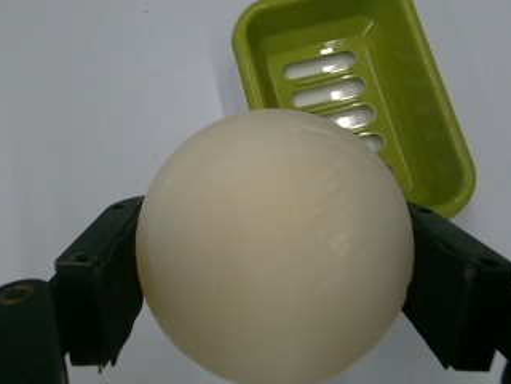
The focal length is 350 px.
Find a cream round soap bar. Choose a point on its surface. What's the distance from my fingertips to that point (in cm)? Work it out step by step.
Where the fingertips would meet: at (258, 218), depth: about 11.2 cm
Cream round soap bar: at (275, 229), depth: about 7.1 cm
Forward = object depth - fingertip depth = 7.1 - 11.2 = -4.1 cm
Right of the fingertips: about 0.0 cm
Down from the fingertips: about -0.1 cm
Straight-line distance = sqrt(forward^2 + right^2 + down^2) = sqrt((-4.1)^2 + 0.0^2 + (-0.1)^2) = 4.1 cm
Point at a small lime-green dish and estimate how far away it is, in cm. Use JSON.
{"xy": [334, 55], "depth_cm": 19.5}
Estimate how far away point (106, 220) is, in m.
0.08
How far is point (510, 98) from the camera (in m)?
0.20
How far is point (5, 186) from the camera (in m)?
0.20
